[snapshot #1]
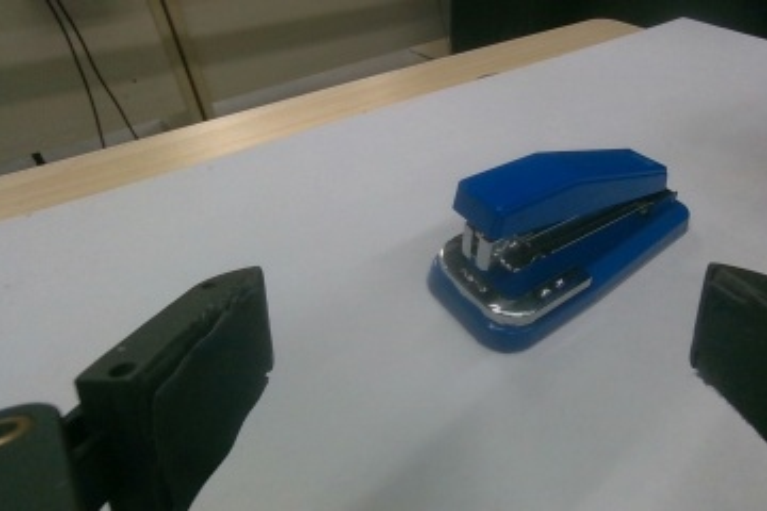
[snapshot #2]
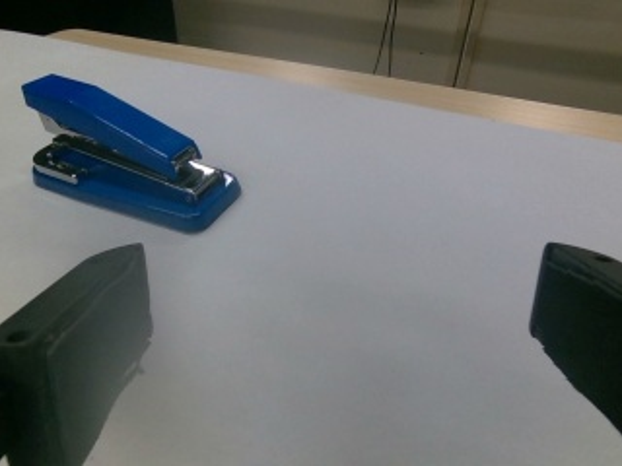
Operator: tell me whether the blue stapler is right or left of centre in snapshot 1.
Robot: right
